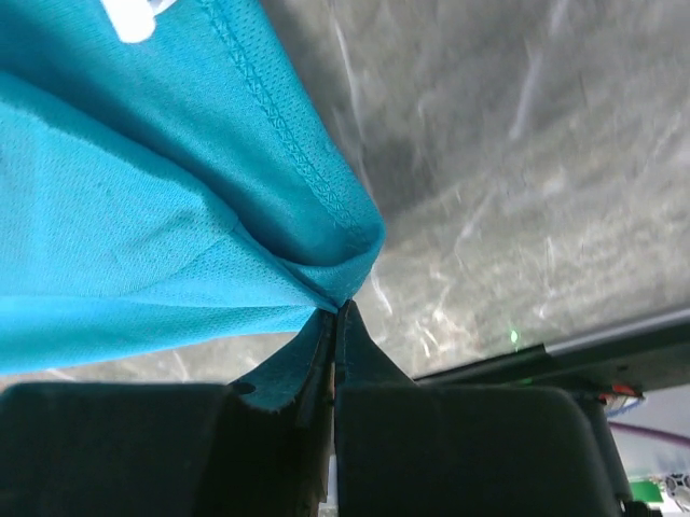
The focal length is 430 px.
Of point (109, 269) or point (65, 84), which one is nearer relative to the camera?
point (65, 84)

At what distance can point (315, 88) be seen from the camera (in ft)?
0.35

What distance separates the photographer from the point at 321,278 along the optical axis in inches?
5.24

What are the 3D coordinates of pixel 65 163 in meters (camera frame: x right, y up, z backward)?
(-0.072, 0.023, -0.104)

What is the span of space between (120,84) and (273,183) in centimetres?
4.1

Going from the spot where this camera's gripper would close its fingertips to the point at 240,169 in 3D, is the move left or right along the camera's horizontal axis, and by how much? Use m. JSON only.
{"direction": "left", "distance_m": 0.024}

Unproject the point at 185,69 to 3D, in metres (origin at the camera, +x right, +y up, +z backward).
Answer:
(-0.036, 0.041, -0.091)

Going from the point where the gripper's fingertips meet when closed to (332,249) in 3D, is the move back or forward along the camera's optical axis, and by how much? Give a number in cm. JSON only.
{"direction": "back", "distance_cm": 1.9}

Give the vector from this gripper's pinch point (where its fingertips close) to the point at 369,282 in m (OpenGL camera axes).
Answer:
(0.012, 0.007, -0.028)

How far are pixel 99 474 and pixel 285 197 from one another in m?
0.09

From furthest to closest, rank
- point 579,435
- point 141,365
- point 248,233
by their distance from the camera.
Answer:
point 141,365 > point 248,233 > point 579,435

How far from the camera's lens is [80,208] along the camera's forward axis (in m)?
0.11

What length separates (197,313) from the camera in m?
0.16

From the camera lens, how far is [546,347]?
231 mm

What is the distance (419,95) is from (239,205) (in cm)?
5.6

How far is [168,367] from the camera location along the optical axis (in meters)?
0.25

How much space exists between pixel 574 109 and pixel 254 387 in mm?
104

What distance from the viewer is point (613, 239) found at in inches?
6.11

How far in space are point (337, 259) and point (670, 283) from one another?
149 mm

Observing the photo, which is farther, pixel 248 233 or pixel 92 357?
pixel 92 357

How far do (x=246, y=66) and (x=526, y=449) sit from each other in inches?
3.50

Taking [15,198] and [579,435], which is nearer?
[579,435]

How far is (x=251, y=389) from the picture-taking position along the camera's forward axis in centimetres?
7.3

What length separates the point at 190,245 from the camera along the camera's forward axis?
12.2 centimetres

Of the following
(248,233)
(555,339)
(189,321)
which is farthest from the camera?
(555,339)

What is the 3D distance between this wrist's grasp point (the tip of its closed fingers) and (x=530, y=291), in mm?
90

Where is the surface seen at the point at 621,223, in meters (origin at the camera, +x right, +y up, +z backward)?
(0.095, 0.012, -0.148)
